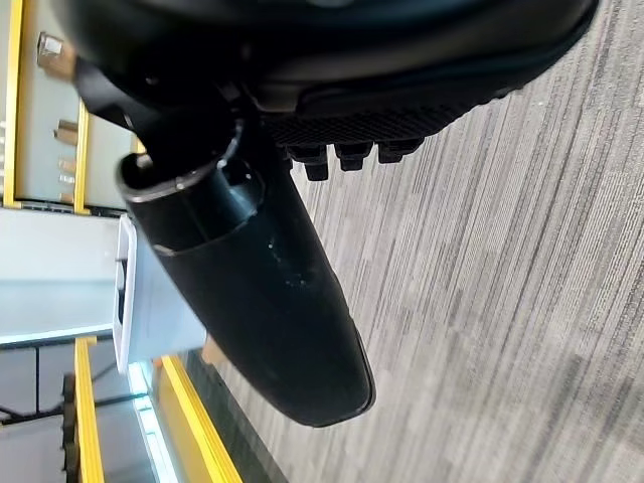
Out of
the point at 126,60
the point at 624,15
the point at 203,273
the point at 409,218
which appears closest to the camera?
the point at 126,60

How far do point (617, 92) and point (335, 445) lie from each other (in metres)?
0.94

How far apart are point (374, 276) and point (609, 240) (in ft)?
1.44

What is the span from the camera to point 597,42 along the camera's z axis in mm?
448

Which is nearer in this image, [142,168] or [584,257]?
[142,168]

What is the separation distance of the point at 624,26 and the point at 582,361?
48.8cm

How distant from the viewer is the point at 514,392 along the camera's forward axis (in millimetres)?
514

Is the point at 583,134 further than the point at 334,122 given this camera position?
Yes

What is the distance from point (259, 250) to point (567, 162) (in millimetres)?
588

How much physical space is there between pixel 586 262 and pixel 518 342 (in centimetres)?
16.3

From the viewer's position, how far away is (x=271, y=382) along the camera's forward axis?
0.09 metres

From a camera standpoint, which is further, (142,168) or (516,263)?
(516,263)

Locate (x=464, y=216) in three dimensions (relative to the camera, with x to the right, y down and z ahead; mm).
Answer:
(282, -67, 600)

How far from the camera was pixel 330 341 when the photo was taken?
0.283 ft

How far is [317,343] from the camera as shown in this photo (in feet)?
0.28

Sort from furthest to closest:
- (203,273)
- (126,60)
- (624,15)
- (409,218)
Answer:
1. (409,218)
2. (624,15)
3. (203,273)
4. (126,60)

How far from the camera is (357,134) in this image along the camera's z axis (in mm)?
71

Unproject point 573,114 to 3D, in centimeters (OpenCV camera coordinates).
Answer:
(39.2, -21.2, 47.3)

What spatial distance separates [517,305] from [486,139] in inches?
12.11

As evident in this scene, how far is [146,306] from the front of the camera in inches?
40.18

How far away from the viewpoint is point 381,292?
2.443 ft

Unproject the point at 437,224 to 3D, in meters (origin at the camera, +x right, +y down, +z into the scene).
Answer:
(0.246, -0.055, 0.644)

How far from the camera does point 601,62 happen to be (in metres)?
0.45
